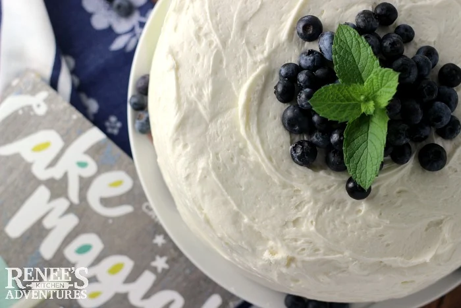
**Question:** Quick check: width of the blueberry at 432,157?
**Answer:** 1.4 cm

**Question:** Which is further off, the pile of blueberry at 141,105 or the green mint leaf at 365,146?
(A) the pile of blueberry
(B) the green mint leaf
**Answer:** A

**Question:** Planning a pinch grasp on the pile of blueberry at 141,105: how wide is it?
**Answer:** 1.1 cm

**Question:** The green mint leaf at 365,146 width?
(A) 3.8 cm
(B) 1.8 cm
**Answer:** B

